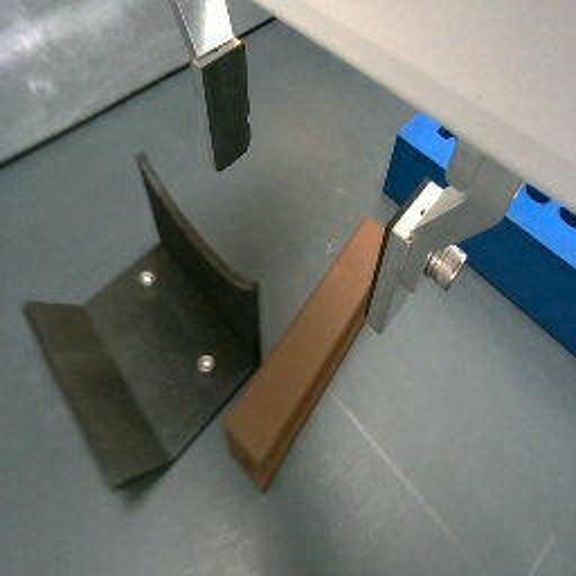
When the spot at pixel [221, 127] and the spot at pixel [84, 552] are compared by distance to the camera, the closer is the spot at pixel [221, 127].
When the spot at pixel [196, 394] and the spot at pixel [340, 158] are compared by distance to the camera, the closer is the spot at pixel [196, 394].
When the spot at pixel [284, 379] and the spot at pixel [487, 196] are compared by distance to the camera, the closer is the spot at pixel [487, 196].
